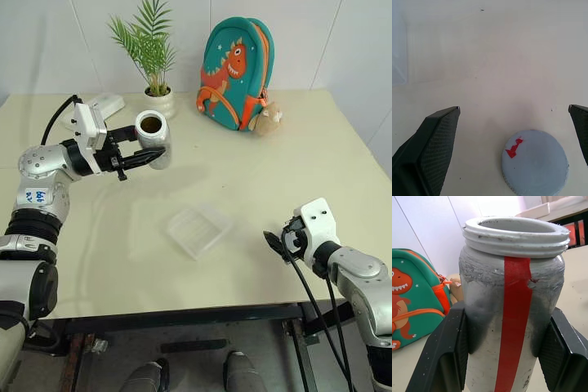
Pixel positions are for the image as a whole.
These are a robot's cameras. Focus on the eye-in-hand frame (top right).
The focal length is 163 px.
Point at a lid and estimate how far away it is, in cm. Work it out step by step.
Pixel: (535, 166)
Opposite edges: (501, 162), (568, 162)
Size in the image = 568 - 501 = 67 px
Physical size ≈ 4.6 cm
Distance from the camera = focal length × physical size / size in the image = 163 × 4.6 / 67 = 11.2 cm
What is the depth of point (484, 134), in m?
0.126
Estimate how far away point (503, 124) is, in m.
0.133
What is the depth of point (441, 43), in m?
0.192
